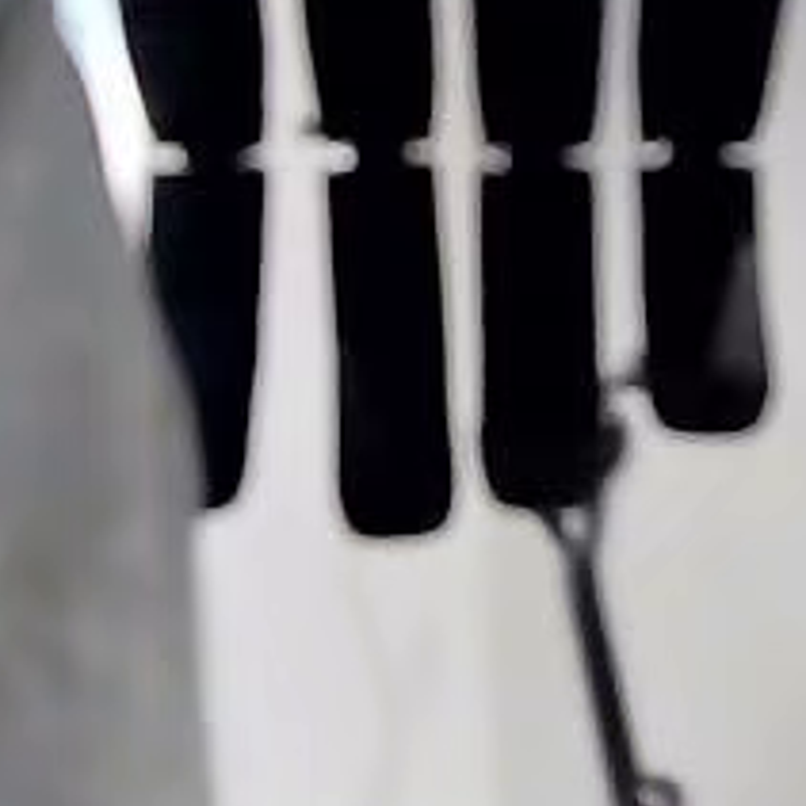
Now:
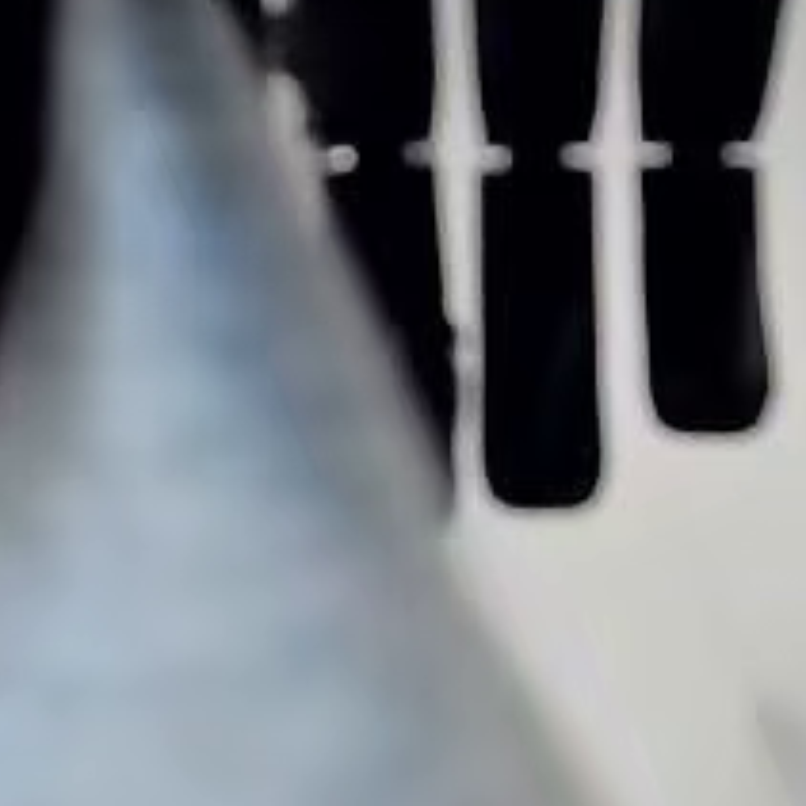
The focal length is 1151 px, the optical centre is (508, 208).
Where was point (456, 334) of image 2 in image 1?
on the gripper
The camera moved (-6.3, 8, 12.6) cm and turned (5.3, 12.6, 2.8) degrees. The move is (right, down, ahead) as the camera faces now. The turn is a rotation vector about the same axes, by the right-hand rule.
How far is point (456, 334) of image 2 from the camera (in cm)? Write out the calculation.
Same point in image 1: it moves with the camera, so can't triangulate
Depth by eye ≈ 10.9 cm
